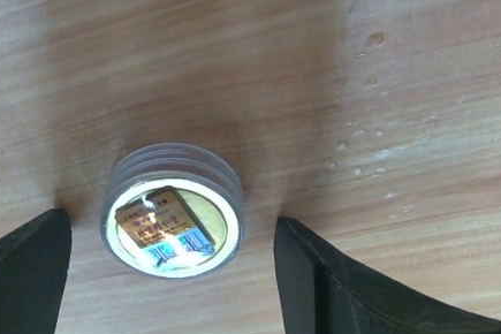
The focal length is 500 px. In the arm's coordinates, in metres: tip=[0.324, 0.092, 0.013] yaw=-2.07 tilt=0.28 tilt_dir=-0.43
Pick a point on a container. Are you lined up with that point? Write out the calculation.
Container: at (172, 224)
Going straight down, the gripper lands at: (170, 222)
Gap right in the picture ≈ 0.003 m
Gap up in the picture ≈ 0.014 m
Picture right, in the arm's axes = (cos(yaw), sin(yaw)) = (cos(-2.07), sin(-2.07)) = (-0.479, -0.878)
Picture up, in the arm's axes = (-sin(yaw), cos(yaw)) = (0.878, -0.479)
Move = gap right * picture right + gap up * picture up = 0.003 * (-0.479, -0.878) + 0.014 * (0.878, -0.479) = (0.011, -0.009) m
New position = tip + move = (0.324, 0.092) + (0.011, -0.009) = (0.335, 0.083) m
Distance to move = sqrt(0.011^2 + (-0.009)^2) = 0.014 m
Lined up (within 0.02 m)? 0.014 < 0.02, so yes
